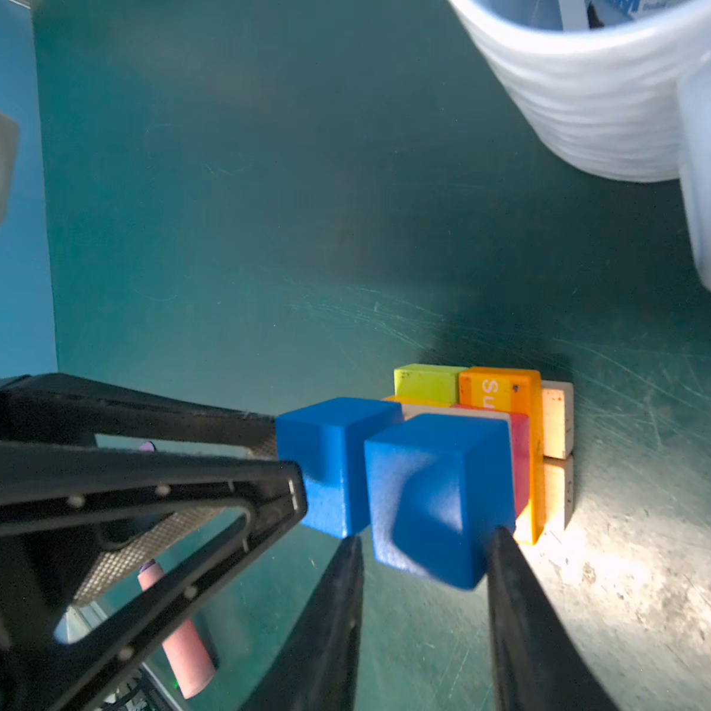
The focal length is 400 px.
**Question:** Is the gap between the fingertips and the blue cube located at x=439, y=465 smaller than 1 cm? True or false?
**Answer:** false

